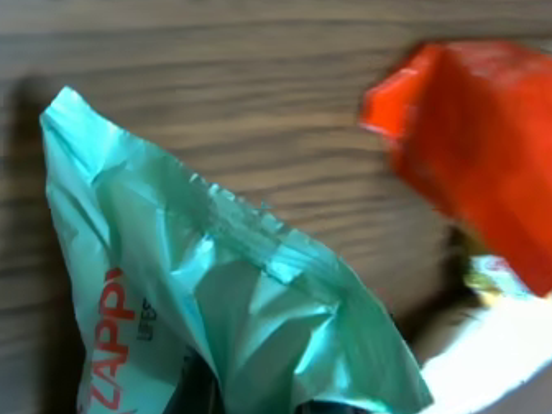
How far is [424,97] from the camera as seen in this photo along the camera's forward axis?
0.191 m

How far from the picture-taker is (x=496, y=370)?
11.03 inches

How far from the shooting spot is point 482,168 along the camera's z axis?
6.67 inches

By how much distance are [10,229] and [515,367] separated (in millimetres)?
270

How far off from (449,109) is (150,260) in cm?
12.6

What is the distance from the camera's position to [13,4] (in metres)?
0.098

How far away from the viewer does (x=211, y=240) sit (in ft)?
0.307

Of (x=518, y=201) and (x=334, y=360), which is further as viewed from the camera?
(x=518, y=201)

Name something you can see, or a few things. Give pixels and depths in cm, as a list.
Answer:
- teal packet (212, 303): 8.8 cm

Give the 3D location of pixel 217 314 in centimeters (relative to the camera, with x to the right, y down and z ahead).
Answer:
(-0.9, 1.7, 8.6)

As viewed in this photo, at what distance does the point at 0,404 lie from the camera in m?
0.129

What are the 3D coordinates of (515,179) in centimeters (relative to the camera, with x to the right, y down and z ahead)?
(7.1, -0.8, 16.2)

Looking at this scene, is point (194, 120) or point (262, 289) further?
point (194, 120)

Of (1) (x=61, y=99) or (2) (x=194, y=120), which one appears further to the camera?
(2) (x=194, y=120)

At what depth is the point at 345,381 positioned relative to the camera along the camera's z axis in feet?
0.267

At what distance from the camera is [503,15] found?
23.8cm

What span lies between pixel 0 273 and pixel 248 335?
66mm

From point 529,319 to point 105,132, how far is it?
258 mm
